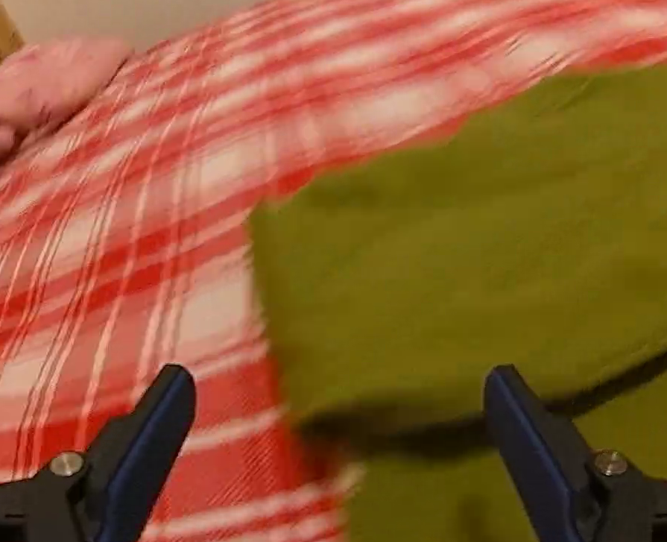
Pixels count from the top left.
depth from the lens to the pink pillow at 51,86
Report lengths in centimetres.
80.7 centimetres

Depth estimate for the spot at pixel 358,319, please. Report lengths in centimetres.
20.5 centimetres

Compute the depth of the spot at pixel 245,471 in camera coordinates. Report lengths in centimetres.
18.2 centimetres

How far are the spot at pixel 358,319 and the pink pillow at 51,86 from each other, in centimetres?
97.2 centimetres

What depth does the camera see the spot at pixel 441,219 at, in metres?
0.245 metres

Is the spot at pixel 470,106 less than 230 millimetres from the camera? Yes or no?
No

